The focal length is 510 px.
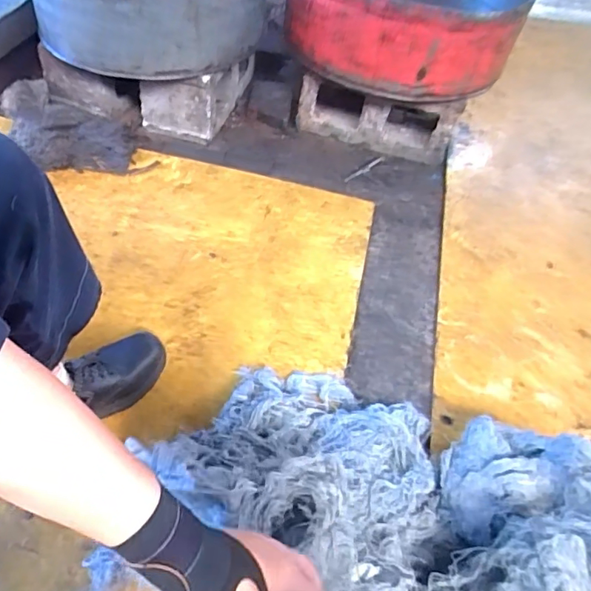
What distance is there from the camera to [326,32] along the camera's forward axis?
107.2 cm

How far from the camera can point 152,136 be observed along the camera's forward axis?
1226mm

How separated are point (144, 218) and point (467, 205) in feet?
2.363

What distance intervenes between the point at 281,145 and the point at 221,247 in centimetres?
38.4

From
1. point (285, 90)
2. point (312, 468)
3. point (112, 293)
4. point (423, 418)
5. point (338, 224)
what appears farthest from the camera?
point (285, 90)

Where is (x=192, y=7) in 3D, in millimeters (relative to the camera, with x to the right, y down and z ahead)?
(-210, -590, 995)

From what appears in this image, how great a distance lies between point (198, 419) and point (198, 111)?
28.55 inches

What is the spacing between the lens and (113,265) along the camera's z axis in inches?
38.38

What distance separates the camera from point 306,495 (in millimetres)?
621

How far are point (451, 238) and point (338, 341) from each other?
369mm

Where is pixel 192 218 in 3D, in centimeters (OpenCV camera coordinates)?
(-21.9, -16.5, 106.9)

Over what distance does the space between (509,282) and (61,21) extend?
108.6 centimetres

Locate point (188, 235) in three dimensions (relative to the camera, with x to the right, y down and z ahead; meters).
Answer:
(-0.223, -0.125, 1.042)

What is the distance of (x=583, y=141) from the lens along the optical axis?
1.384 meters

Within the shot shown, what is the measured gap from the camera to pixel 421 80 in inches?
42.66

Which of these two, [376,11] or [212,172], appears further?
[212,172]

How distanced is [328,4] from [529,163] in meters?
0.642

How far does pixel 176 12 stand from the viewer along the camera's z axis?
98.5 centimetres

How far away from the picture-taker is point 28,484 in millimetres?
302

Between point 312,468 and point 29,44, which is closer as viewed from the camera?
point 312,468

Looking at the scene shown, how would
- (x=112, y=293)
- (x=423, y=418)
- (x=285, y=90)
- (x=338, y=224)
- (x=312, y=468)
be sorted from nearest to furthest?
(x=312, y=468)
(x=423, y=418)
(x=112, y=293)
(x=338, y=224)
(x=285, y=90)

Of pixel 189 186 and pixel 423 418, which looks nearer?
pixel 423 418

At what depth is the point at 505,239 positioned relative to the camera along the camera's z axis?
113.0cm
